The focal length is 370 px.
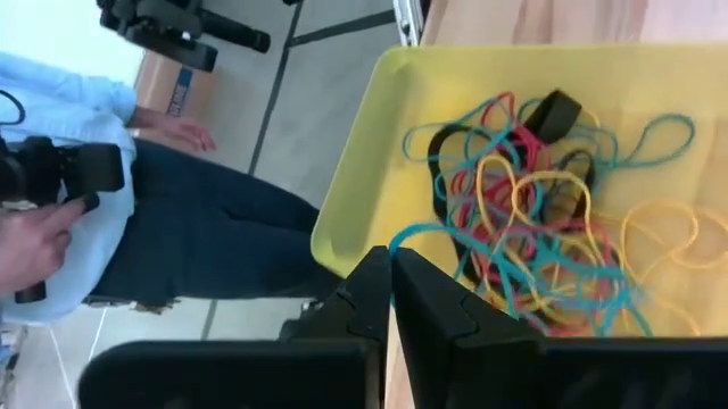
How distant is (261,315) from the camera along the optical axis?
1675 millimetres

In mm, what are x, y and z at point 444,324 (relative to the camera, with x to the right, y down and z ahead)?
(14, 21, 63)

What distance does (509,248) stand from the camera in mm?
252

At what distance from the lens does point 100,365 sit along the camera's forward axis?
0.114 ft

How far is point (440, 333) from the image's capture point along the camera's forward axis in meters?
0.063

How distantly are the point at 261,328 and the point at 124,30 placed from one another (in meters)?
1.437

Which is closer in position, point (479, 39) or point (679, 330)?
point (679, 330)

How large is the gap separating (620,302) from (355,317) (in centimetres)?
22.3

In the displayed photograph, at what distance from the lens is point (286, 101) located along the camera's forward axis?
2044 mm

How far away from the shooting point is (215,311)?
191.9 cm

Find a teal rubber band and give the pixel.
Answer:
(422, 226)

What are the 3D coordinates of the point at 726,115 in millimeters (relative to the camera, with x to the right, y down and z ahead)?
(206, -50, 207)

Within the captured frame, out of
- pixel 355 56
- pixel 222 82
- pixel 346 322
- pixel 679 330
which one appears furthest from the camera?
pixel 222 82

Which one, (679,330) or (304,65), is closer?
(679,330)

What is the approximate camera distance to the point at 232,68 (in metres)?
2.592

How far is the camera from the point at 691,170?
21.1cm

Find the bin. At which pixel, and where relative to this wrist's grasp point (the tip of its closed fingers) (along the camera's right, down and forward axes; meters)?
(375,148), offset (0.003, -0.071, 0.239)

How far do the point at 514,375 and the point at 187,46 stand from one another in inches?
21.01

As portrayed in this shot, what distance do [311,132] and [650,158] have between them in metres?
1.686
